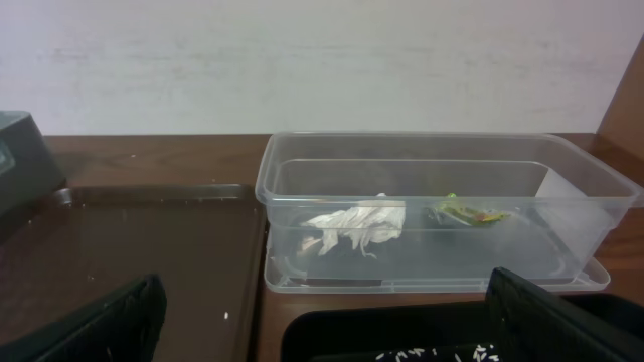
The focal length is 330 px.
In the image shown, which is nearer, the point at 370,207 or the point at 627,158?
the point at 370,207

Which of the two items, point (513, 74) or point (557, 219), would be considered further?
point (513, 74)

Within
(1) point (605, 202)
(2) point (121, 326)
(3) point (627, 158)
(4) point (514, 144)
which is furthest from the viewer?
(3) point (627, 158)

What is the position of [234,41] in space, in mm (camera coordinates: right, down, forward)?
(-141, -231, 545)

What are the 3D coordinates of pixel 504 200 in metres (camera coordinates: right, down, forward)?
(0.153, 0.017, 0.268)

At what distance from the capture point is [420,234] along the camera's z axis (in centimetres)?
29.0

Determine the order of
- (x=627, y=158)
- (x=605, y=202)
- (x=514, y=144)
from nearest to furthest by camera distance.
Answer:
1. (x=605, y=202)
2. (x=514, y=144)
3. (x=627, y=158)

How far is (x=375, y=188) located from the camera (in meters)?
0.40

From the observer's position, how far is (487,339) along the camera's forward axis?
259mm

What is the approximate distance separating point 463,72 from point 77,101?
27.50 inches

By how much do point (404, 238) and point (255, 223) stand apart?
0.18m

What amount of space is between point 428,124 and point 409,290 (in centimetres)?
39.3

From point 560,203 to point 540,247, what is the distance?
0.05 meters

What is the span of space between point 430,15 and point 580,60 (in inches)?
10.98

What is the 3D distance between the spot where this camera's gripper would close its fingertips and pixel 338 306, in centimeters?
21.2

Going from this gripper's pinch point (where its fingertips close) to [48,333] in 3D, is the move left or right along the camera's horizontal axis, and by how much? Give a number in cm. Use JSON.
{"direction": "left", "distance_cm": 5.1}

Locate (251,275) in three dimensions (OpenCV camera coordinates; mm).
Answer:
(-66, 93, 319)

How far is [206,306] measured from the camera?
288 mm

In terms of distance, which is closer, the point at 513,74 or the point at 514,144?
the point at 514,144

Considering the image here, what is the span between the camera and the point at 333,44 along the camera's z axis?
1.793 feet

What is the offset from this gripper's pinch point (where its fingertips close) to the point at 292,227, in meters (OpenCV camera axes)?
(-0.023, 0.006, 0.186)

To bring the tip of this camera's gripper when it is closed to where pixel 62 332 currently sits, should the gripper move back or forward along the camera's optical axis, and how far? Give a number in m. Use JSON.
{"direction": "back", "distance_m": 0.033}

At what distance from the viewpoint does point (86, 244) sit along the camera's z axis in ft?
1.17

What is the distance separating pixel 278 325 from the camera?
271 mm

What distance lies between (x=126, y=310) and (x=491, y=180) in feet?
1.33

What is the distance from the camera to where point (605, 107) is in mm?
598

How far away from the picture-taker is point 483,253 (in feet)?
0.99
